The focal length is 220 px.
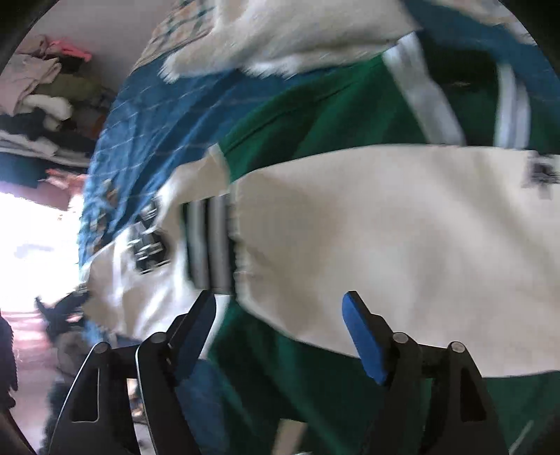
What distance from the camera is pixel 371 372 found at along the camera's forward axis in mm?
67

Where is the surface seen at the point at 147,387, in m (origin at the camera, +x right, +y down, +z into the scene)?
(-0.041, 0.047, 0.046)

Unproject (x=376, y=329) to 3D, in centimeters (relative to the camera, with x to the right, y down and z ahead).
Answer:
(3.9, 3.7, 7.4)

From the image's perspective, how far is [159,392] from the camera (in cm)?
4.5

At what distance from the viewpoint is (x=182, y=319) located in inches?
3.30

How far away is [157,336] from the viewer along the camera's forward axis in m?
0.070

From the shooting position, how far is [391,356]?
0.202 ft

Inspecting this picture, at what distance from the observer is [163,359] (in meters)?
0.061

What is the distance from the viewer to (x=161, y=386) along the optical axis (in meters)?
0.047

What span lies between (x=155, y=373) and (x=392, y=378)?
0.078 m

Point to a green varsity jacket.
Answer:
(315,119)

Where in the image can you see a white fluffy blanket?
[296, 31]

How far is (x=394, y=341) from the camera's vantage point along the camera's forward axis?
0.066 metres
